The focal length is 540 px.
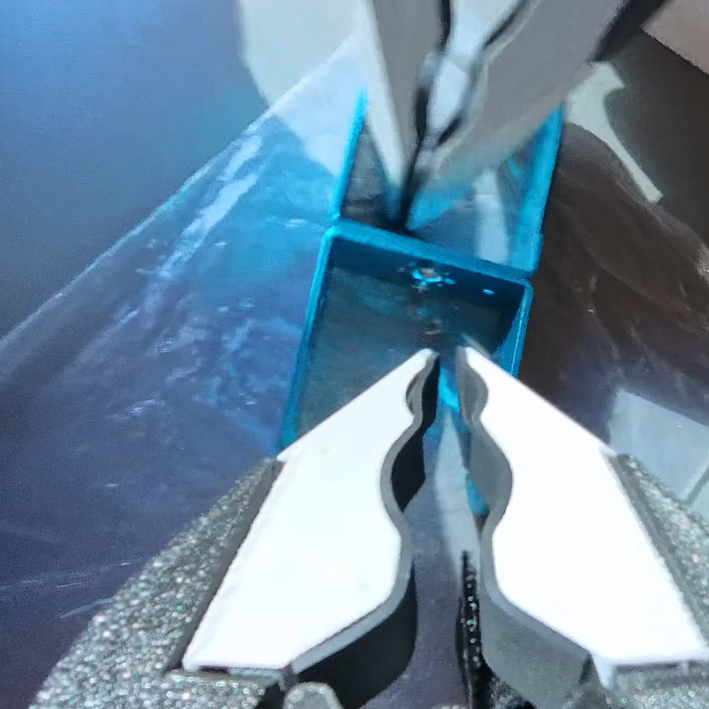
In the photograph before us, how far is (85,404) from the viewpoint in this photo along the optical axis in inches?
6.25

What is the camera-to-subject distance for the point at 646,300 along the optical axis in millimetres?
168

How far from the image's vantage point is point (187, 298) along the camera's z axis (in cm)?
16.5

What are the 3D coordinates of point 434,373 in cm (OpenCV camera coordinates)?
(2.0, 0.5, 12.4)

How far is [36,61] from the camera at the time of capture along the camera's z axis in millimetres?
176

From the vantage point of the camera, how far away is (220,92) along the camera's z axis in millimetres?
177

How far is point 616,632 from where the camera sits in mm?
58

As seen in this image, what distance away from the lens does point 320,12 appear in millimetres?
182

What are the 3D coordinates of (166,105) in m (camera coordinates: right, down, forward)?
(-0.050, -0.069, 0.175)

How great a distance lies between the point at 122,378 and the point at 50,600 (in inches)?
2.34

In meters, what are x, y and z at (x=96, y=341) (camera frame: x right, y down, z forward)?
(-0.066, -0.001, 0.162)

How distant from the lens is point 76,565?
0.150 metres

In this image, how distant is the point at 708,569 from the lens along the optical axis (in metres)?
0.063
